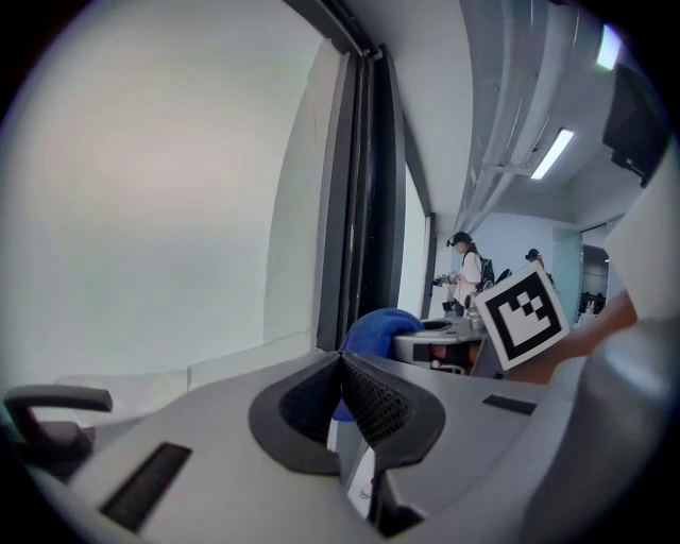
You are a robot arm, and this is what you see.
excess range of the spot at pixel (424,218) relative to the spot at pixel (392,277): 124 centimetres
camera-nearest of the spot at pixel (393,231) and the spot at pixel (249,249): the spot at pixel (249,249)
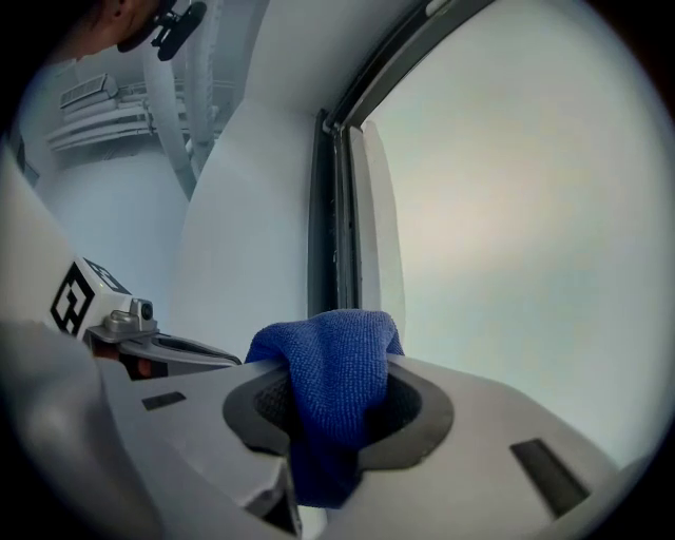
excess range of the spot at pixel (285,227) relative to the spot at pixel (234,287): 7 centimetres
camera-nearest of the spot at pixel (410,195) and the spot at pixel (246,132): the spot at pixel (410,195)
